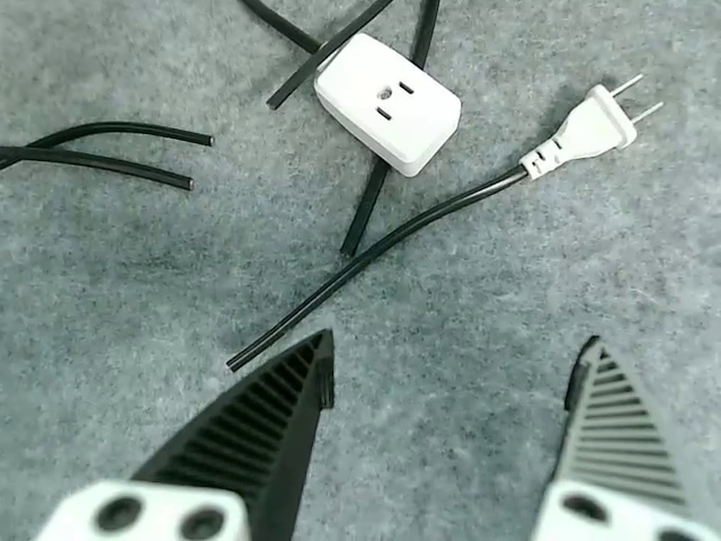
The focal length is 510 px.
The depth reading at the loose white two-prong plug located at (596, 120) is 183 millimeters.
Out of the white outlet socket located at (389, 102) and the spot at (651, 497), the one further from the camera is the white outlet socket located at (389, 102).
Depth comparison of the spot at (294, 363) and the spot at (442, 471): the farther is the spot at (442, 471).
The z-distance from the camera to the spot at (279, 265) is 196 millimeters.
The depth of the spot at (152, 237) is 201 millimeters.
